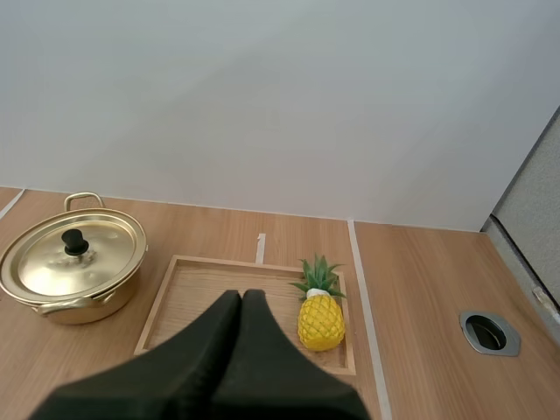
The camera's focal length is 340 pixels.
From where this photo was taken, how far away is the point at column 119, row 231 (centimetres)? 47.7 cm, roughly.
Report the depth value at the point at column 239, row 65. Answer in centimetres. That's 47.1 cm.
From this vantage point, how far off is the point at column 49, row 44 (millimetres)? The point at column 49, row 44 sits about 459 mm away.
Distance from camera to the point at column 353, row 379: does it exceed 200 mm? Yes
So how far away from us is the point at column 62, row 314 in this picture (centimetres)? It's 39.8 cm away.
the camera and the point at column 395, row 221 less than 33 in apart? Yes
